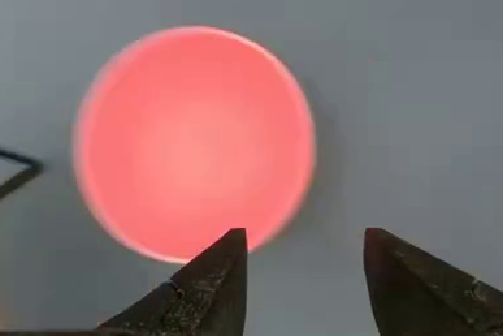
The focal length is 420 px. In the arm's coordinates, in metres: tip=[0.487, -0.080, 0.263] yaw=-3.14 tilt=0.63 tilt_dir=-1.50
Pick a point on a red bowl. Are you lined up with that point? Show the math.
Red bowl: at (195, 142)
Going straight down, the gripper lands at: (297, 282)
Error right in the picture ≈ -0.073 m
Error up in the picture ≈ 0.095 m
Picture right, in the arm's axes = (cos(yaw), sin(yaw)) = (cos(-3.14), sin(-3.14)) = (-1.000, -0.002)
Picture up, in the arm's axes = (-sin(yaw), cos(yaw)) = (0.002, -1.000)
Move = error right × picture right + error up × picture up = -0.073 × (-1.000, -0.002) + 0.095 × (0.002, -1.000) = (0.073, -0.095) m
Target = tip + move = (0.487, -0.080) + (0.073, -0.095) = (0.560, -0.175) m
Distance to move = √(0.073² + (-0.095)²) = 0.120 m
Lined up (within 0.02 m)? 0.120 ≥ 0.02, so no
